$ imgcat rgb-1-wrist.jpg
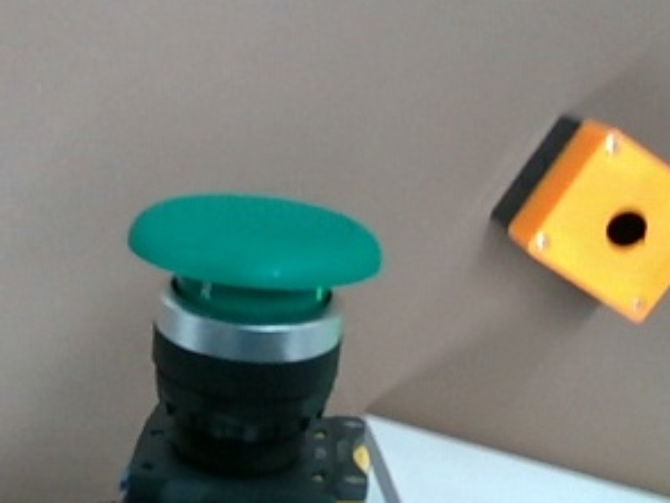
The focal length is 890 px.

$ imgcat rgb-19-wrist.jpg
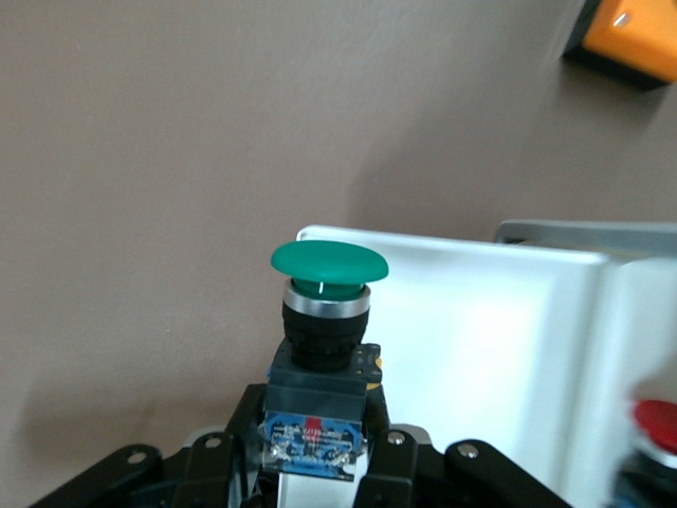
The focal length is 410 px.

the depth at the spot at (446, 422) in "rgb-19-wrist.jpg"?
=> 28.1 cm
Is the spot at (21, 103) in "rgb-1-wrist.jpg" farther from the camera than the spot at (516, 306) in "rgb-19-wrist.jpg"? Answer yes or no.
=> yes
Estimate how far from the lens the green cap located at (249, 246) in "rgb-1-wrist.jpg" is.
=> 13.4 cm
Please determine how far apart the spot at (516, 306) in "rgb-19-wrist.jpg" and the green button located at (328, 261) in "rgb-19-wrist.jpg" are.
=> 18.1 cm
